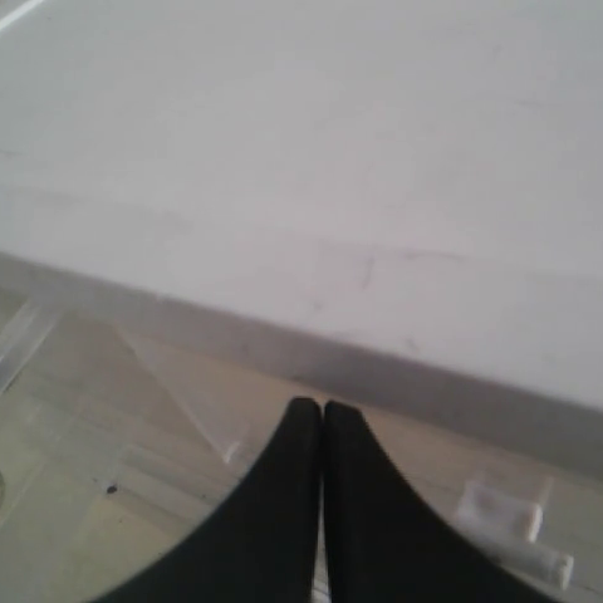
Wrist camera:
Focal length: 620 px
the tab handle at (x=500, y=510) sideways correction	3.3 cm to the right
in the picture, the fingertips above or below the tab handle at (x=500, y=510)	above
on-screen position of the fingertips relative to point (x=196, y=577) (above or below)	above
